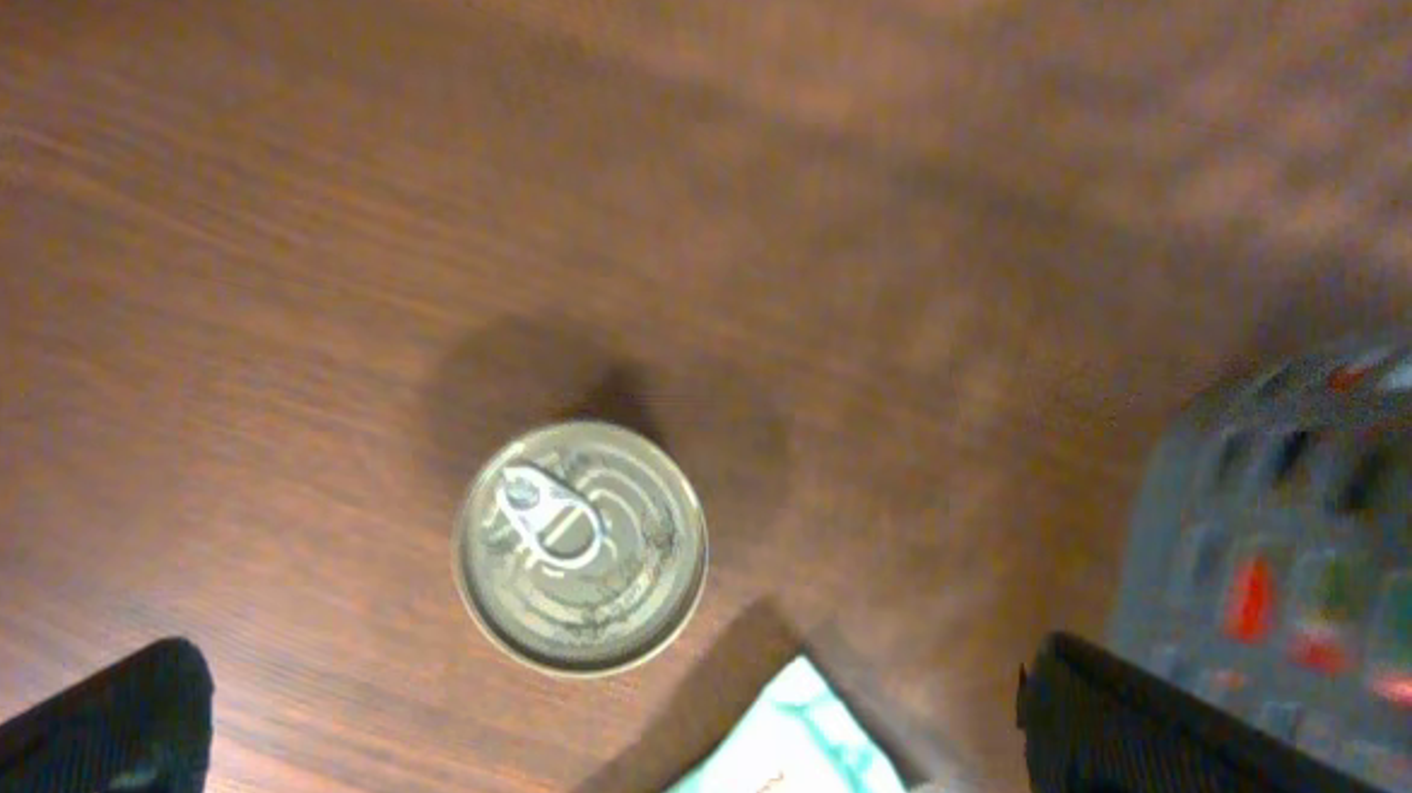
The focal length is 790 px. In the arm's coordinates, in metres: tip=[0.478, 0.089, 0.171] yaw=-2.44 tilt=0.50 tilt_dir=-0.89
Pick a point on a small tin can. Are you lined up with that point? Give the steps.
Small tin can: at (579, 531)
Spot straight below the gripper: (634, 536)
Offset right in the image ~ -0.016 m
Offset up in the image ~ 0.001 m
Image right, in the arm's axes = (cos(yaw), sin(yaw)) = (cos(-2.44), sin(-2.44)) = (-0.764, -0.645)
Image up, in the arm's axes = (-sin(yaw), cos(yaw)) = (0.645, -0.764)
Move = offset right * image right + offset up * image up = -0.016 * (-0.764, -0.645) + 0.001 * (0.645, -0.764) = (0.013, 0.010) m
Target = tip + move = (0.478, 0.089) + (0.013, 0.010) = (0.491, 0.099) m
Distance to move = sqrt(0.013**2 + 0.010**2) = 0.016 m
Lined up (within 0.02 m)? 0.016 < 0.02, so yes
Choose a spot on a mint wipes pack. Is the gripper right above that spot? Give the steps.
Mint wipes pack: at (798, 777)
Spot straight below the gripper: (634, 536)
Offset right in the image ~ 0.052 m
Offset up in the image ~ -0.077 m
Image right, in the arm's axes = (cos(yaw), sin(yaw)) = (cos(-2.44), sin(-2.44)) = (-0.764, -0.645)
Image up, in the arm's axes = (-sin(yaw), cos(yaw)) = (0.645, -0.764)
Move = offset right * image right + offset up * image up = 0.052 * (-0.764, -0.645) + (-0.077) * (0.645, -0.764) = (-0.089, 0.025) m
Target = tip + move = (0.478, 0.089) + (-0.089, 0.025) = (0.389, 0.114) m
Distance to move = sqrt((-0.089)**2 + 0.025**2) = 0.092 m
Lined up (within 0.02 m)? 0.092 >= 0.02, so no
